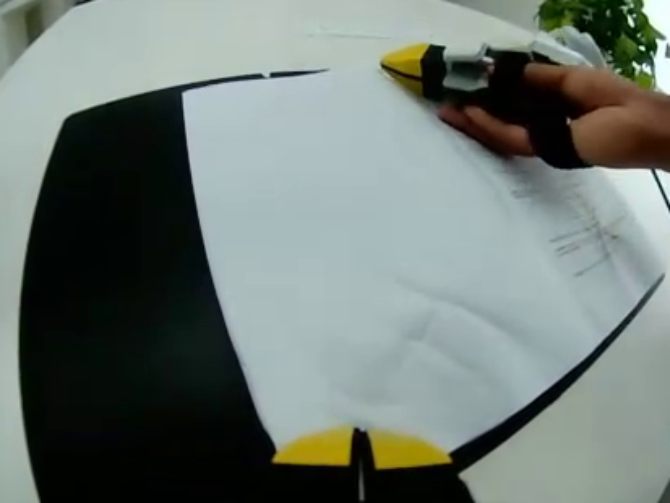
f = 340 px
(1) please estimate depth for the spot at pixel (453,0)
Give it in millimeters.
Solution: Estimated at 2353 millimeters.
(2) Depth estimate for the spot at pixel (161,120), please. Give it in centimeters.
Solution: It's roughly 21.5 centimeters from the lens.
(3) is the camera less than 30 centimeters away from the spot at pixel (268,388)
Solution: yes
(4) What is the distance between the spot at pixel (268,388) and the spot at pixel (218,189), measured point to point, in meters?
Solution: About 0.112 meters.
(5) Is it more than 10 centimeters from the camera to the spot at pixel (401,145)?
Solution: yes
